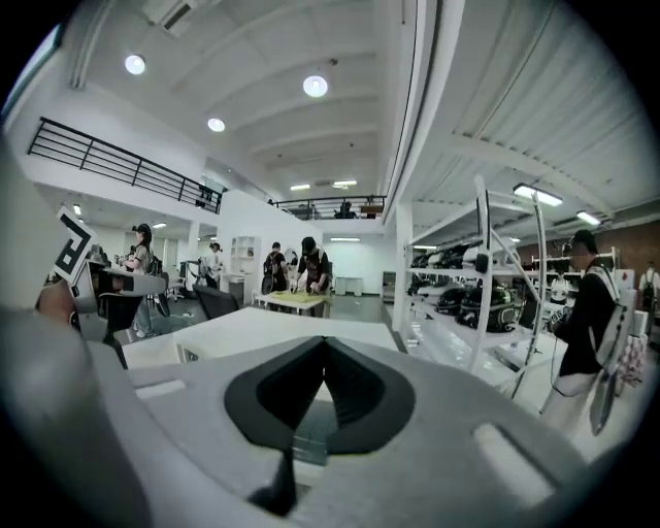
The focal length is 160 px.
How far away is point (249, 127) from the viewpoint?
3920 millimetres

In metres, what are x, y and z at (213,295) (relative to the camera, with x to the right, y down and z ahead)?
(-0.650, 0.200, 0.774)

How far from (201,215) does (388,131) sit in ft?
20.283

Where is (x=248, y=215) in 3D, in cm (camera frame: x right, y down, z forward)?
(-233.2, -135.5, 423.1)

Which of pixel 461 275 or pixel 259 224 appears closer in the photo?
pixel 461 275

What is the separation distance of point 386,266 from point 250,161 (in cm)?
667.6

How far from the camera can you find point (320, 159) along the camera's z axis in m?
5.547

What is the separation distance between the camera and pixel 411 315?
2.563m

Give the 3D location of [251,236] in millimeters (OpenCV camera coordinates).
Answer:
(-2145, -684, 4135)

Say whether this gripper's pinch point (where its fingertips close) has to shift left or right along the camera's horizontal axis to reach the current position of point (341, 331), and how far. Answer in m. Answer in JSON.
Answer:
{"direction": "right", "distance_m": 0.039}

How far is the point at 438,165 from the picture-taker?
164.3 cm

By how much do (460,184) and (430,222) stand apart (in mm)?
2043

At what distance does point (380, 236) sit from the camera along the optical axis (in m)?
5.082

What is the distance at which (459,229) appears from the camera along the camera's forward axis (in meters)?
1.215

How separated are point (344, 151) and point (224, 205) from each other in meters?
4.716

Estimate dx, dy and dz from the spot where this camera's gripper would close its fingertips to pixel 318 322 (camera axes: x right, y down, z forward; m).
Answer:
(-0.015, 0.098, 0.261)

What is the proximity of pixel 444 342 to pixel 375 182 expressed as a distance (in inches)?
265.98

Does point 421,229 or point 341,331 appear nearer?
point 341,331

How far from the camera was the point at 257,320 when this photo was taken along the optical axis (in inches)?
13.80

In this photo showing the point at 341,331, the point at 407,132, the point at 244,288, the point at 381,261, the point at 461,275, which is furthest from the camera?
the point at 381,261

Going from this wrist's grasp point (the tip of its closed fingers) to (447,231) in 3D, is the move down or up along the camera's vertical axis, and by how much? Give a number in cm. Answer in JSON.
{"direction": "up", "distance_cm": 34.7}

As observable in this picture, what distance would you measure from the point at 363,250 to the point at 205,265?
4.830 metres

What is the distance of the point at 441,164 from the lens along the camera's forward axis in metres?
1.604

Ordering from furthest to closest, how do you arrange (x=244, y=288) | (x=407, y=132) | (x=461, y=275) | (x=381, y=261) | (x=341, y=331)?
(x=381, y=261), (x=244, y=288), (x=407, y=132), (x=461, y=275), (x=341, y=331)

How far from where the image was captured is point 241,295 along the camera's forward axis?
3846 mm

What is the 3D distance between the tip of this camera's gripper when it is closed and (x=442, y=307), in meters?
1.630

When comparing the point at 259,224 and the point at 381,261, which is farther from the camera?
the point at 381,261
